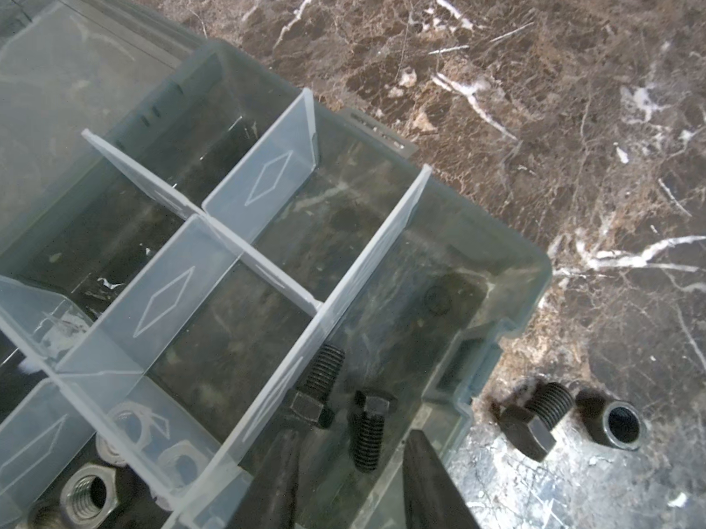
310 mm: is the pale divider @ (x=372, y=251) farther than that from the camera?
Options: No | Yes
No
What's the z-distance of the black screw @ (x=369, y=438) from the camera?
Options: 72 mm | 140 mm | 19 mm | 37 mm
140 mm
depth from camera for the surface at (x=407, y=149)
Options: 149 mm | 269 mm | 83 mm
149 mm
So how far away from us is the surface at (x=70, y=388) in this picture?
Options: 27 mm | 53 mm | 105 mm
105 mm
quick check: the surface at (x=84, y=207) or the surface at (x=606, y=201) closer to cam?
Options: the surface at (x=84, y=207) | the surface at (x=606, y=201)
the surface at (x=84, y=207)
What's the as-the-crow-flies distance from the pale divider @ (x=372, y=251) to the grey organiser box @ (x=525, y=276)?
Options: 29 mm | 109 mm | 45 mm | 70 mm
70 mm
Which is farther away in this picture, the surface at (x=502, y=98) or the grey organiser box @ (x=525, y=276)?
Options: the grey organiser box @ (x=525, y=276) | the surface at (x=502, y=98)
the surface at (x=502, y=98)
